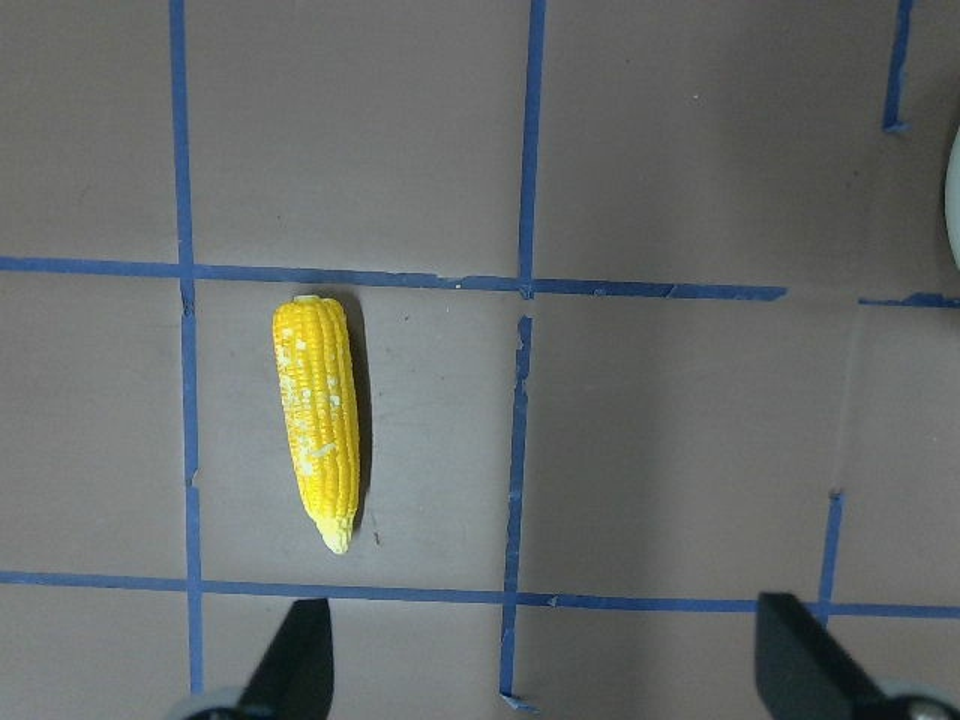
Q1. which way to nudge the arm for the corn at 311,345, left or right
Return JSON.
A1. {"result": "left"}

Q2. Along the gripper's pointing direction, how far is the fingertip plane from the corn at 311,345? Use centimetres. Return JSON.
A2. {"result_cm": 29.2}

